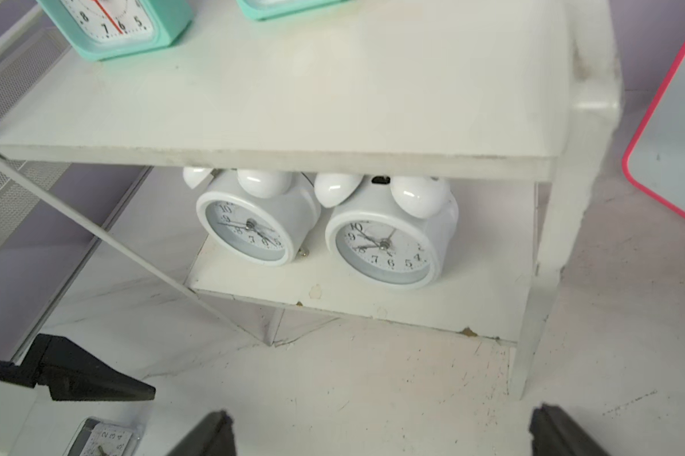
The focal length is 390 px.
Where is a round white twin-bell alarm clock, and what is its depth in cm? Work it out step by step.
Position in the image: (258, 209)
Endpoints: (196, 213), (316, 221)
Size in the image = sqrt((316 - 196)^2 + (221 - 213)^2) = 120 px
Real size ≈ 8.9 cm
Distance from the camera = focal length * real size / size in the image = 390 * 8.9 / 120 = 28.9 cm
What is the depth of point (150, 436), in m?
0.44
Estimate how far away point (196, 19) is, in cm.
22.3
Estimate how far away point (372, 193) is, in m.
0.24
